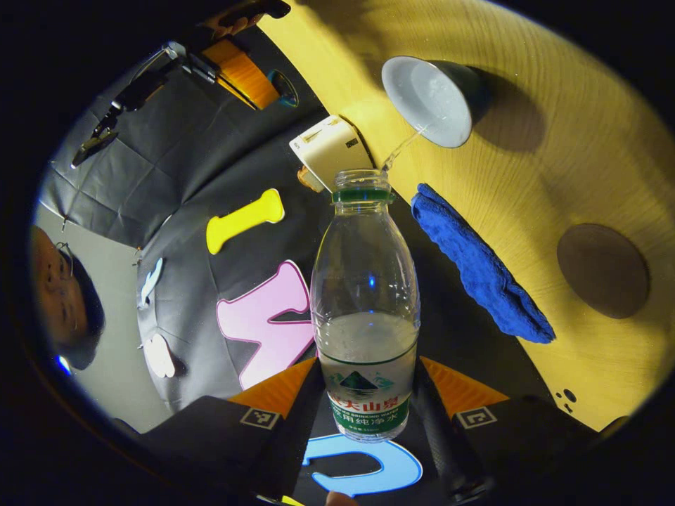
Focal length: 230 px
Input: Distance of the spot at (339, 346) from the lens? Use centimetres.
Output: 9.9
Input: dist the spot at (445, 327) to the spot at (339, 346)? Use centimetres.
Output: 35.4
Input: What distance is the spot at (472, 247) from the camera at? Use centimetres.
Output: 28.1
